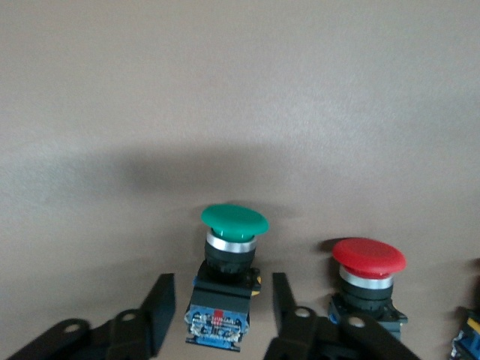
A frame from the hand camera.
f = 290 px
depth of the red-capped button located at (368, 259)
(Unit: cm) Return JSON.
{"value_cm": 15.4}
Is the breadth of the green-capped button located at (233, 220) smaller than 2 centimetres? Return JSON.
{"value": false}
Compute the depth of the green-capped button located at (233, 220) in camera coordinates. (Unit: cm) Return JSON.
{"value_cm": 15.4}
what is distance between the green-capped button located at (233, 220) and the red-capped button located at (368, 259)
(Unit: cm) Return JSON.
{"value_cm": 7.5}
